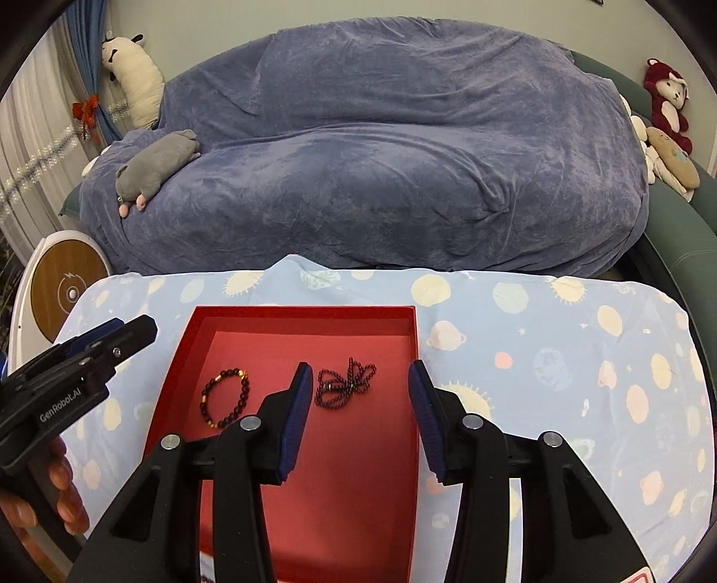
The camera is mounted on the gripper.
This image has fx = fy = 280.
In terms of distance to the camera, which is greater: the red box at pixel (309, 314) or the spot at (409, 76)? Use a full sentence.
Of the red box at pixel (309, 314) and the spot at (409, 76), the one with the larger depth is the spot at (409, 76).
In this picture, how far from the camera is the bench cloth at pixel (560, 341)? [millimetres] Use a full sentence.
From where the picture was taken, the bench cloth at pixel (560, 341) is about 249 mm away.
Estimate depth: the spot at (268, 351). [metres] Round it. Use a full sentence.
The range from the camera to the spot at (268, 351) is 0.29 m.
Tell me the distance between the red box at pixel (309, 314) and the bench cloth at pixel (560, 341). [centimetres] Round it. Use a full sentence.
In the real scene, the red box at pixel (309, 314) and the bench cloth at pixel (560, 341) are separated by 27 cm, point to point.
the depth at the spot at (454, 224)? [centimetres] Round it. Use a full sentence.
The spot at (454, 224) sits 70 cm from the camera.
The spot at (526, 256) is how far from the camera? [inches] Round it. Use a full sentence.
Looking through the camera, the spot at (526, 256) is about 29 in away.
